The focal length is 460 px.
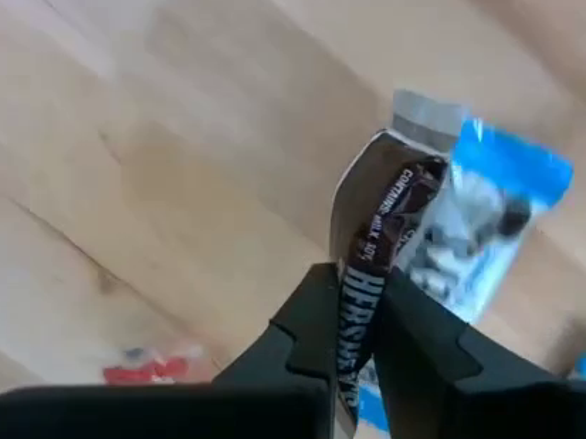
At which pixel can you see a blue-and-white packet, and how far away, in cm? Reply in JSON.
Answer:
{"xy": [481, 203], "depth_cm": 11.5}

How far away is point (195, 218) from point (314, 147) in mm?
40

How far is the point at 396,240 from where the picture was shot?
82 mm

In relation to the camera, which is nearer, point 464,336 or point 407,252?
point 464,336

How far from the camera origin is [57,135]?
0.430ft

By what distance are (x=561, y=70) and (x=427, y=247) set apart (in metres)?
0.057

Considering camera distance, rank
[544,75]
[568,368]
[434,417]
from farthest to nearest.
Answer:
[568,368] → [544,75] → [434,417]

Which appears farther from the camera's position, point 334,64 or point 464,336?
point 334,64

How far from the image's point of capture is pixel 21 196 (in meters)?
0.137

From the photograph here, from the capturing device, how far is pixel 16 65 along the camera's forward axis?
12.7cm

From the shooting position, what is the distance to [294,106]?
0.401 feet

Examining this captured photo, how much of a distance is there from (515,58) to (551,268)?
59mm

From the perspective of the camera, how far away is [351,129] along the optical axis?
4.81 inches

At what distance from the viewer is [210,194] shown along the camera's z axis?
0.131 metres

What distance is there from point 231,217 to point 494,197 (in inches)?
2.80

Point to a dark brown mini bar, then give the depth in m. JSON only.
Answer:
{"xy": [371, 238], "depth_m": 0.081}

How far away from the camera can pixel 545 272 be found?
12.7 cm

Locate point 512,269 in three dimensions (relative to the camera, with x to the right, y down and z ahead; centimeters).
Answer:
(6.3, 1.4, 12.8)

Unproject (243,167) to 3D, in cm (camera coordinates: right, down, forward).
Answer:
(-1.3, -1.4, 12.8)
